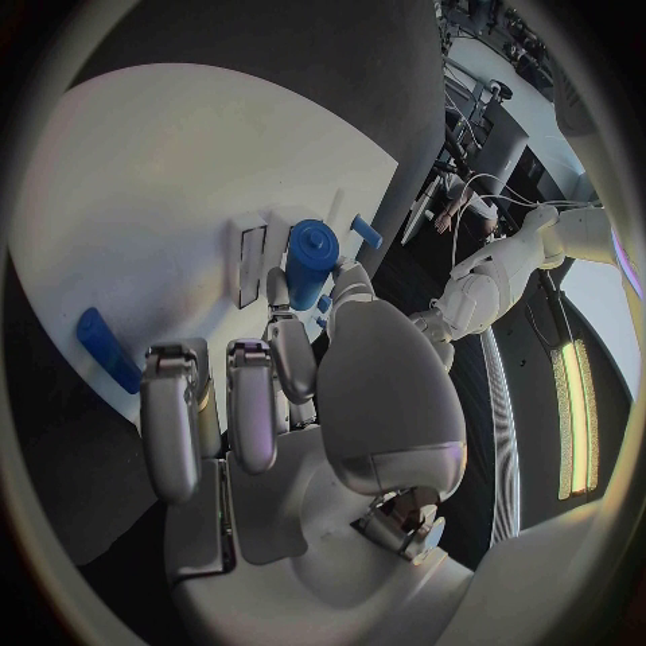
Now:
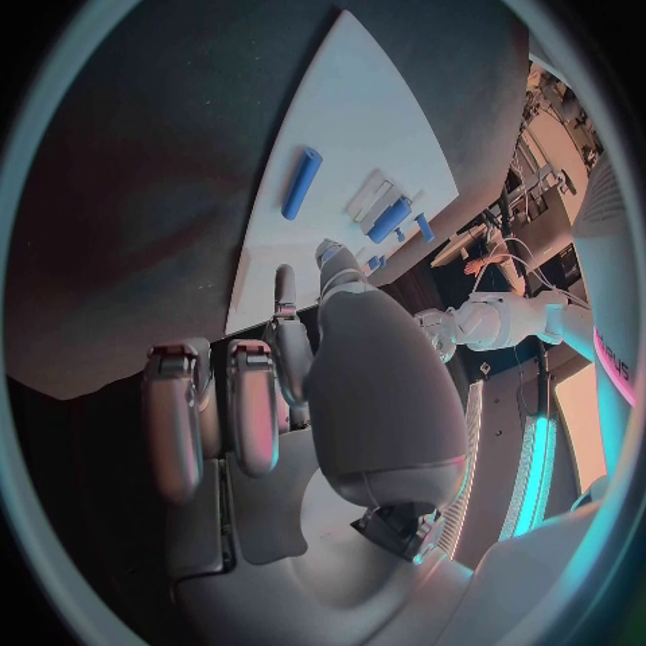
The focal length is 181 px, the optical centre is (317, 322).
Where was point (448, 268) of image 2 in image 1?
[420, 235]
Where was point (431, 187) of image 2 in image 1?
[352, 178]
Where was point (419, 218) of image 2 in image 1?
[355, 224]
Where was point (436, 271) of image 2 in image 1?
[409, 245]
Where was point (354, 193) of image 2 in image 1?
[218, 278]
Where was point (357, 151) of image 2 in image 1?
[161, 238]
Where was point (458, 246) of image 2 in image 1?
[421, 212]
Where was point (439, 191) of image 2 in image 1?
[373, 176]
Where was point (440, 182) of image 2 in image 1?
[363, 162]
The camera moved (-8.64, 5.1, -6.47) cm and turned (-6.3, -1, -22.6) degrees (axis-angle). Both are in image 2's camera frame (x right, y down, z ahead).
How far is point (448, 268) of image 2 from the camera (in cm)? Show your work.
In image 1: (420, 235)
Lens distortion: too large to triangulate
Estimated depth ≈ 214.4 cm
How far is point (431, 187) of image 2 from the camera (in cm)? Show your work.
In image 1: (352, 178)
Lens distortion: too large to triangulate
Estimated depth ≈ 21.4 cm
